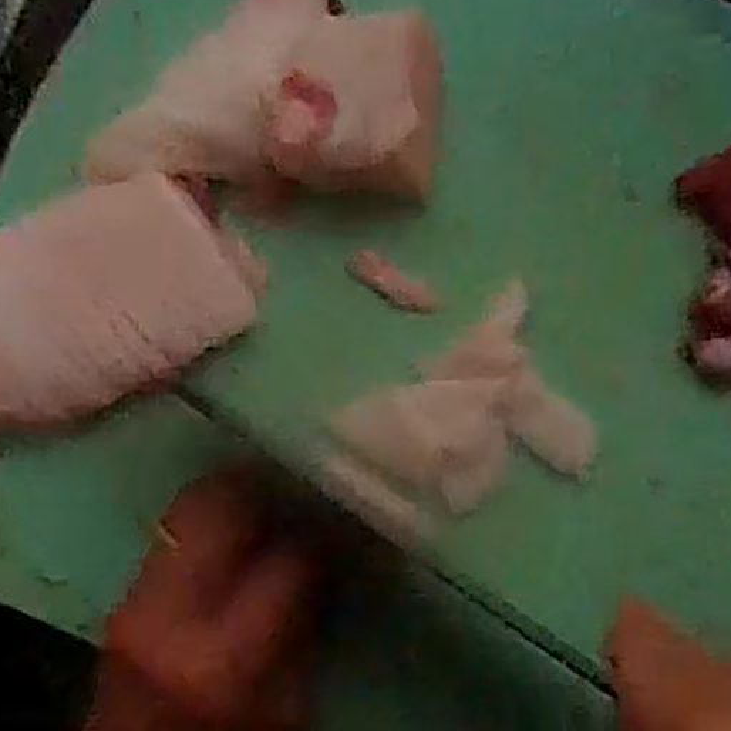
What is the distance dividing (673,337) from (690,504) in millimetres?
60

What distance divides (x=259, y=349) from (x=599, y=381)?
0.399 feet

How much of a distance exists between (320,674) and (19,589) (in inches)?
4.34

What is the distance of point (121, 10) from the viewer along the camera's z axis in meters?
0.37

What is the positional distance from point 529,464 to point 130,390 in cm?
14.2

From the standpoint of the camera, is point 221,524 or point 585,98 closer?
point 221,524

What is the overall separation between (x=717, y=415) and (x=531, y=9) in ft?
0.52

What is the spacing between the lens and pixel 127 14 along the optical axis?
367 mm

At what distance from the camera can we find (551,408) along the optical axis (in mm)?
367

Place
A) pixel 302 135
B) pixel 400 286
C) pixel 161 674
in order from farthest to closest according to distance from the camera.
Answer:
1. pixel 400 286
2. pixel 302 135
3. pixel 161 674

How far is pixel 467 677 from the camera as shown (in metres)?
0.36

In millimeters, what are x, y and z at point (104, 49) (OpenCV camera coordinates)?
(-94, -114, 368)

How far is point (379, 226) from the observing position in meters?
0.37

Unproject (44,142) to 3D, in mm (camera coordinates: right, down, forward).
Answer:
(-115, -80, 364)

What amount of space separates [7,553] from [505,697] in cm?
17.9

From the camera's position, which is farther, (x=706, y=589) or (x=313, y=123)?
(x=706, y=589)

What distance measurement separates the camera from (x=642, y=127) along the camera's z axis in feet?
1.21

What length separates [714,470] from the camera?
374 mm

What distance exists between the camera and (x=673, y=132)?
0.37 meters

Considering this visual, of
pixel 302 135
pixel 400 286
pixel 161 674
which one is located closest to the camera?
pixel 161 674

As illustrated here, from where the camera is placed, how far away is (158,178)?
1.156 feet

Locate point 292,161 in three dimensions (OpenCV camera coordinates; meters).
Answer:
(-0.025, -0.068, 0.341)
